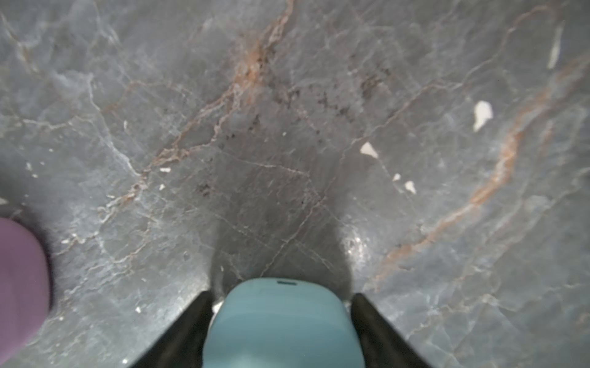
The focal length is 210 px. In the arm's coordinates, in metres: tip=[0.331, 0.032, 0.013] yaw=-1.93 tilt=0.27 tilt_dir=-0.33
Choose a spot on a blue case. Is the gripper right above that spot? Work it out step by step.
Blue case: pixel (280, 328)
Spot straight below the gripper: (280, 302)
Offset right in the picture: about 0.000 m
Offset up in the picture: about 0.008 m (as if seen from straight overhead; perspective puts the point's pixel below the landing spot)
Picture right, in the arm's axes = (cos(yaw), sin(yaw)) = (cos(-1.93), sin(-1.93)) = (-0.352, -0.936)
Picture up, in the arm's axes = (-sin(yaw), cos(yaw)) = (0.936, -0.352)
Move = offset right * picture right + offset up * picture up = 0.000 * (-0.352, -0.936) + 0.008 * (0.936, -0.352) = (0.007, -0.003) m
Goal = tip + move = (0.331, 0.032) + (0.007, -0.003) = (0.338, 0.029) m
Distance to move = sqrt(0.007^2 + (-0.003)^2) = 0.008 m
Lined up (within 0.02 m)? 0.008 < 0.02, so yes
